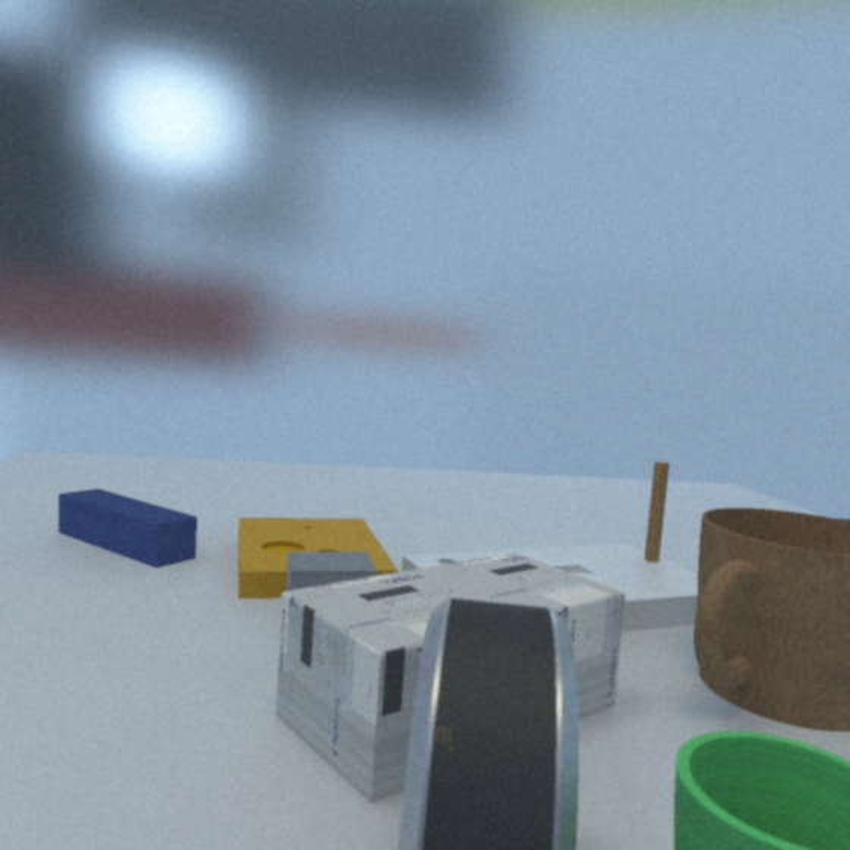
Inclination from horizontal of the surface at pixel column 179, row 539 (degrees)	90°
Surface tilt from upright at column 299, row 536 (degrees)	88°
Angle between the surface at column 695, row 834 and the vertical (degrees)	4°
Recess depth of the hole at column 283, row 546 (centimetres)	0.4 centimetres
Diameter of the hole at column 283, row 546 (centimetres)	2.7 centimetres
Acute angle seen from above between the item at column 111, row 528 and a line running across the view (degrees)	34°
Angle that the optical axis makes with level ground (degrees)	6°
